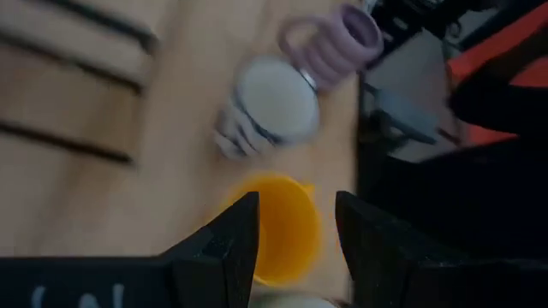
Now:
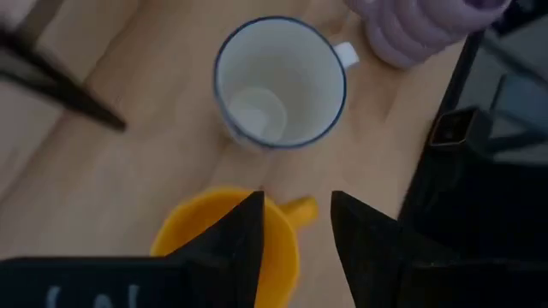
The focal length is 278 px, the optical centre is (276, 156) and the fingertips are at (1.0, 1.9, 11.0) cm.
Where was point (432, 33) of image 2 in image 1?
[341, 64]
